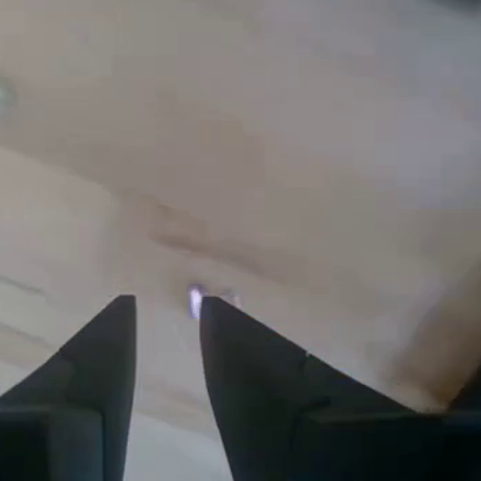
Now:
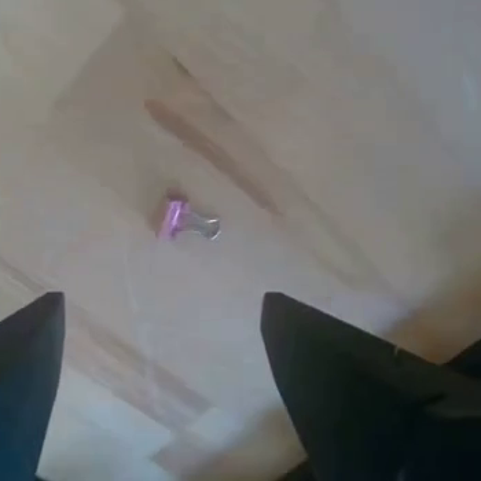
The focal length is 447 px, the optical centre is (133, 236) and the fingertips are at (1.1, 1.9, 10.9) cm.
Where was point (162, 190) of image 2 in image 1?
[183, 283]
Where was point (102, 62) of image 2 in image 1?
[116, 224]
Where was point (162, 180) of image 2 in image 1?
[180, 277]
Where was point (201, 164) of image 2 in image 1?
[203, 259]
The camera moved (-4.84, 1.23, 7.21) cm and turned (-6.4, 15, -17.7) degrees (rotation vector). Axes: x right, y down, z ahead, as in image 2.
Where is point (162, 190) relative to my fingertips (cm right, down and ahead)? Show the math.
Same point in image 1: (183, 283)
Lens distortion: small
With the camera's turn undone = (183, 283) rotated by (6.4, -15, 17.7) degrees = (58, 228)
Shift in x = 58 − 162 = -104 px
Pixels from centre = 58 − 133 = -75 px
Depth = (focal length × move right − pixels from centre × move ahead) ÷ shift = (447 × (-4.84) − (-75) × 7.21) ÷ (-104) = (-2163.48 − (-540.75)) ÷ (-104) = -1622.73 ÷ (-104) = 15.6 cm
Right of the camera = (x − centre x) × depth ÷ focal length = (162 − 133) × 15.6 ÷ 447 = 1.0 cm
Down from the camera = (y − centre y) × depth ÷ focal length = (190 − 236) × 15.6 ÷ 447 = -1.6 cm
From the fingertips = (right, down, depth) − fingertips = (1.0, -1.6, 15.6) − (1.1, 1.9, 10.9) = (-0.1, -3.5, 4.7) cm
Is that point where the fingertips would close? no
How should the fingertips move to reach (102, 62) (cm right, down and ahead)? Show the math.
Same point in image 1: (116, 224)
Lens distortion: small
With the camera's turn undone = (116, 224) rotated by (6.4, -15, 17.7) degrees = (9, 149)
Shift in x = 9 − 102 = -93 px
Pixels from centre = 9 − 133 = -124 px
Depth = (focal length × move right − pixels from centre × move ahead) ÷ shift = (447 × (-4.84) − (-124) × 7.21) ÷ (-93) = (-2163.48 − (-894.04)) ÷ (-93) = -1269.44 ÷ (-93) = 13.6 cm
Right of the camera = (x − centre x) × depth ÷ focal length = (102 − 133) × 13.6 ÷ 447 = -0.9 cm
Down from the camera = (y − centre y) × depth ÷ focal length = (62 − 236) × 13.6 ÷ 447 = -5.3 cm
From the fingertips = (right, down, depth) − fingertips = (-0.9, -5.3, 13.6) − (1.1, 1.9, 10.9) = (-2.0, -7.2, 2.7) cm
Is that point where the fingertips would close? no
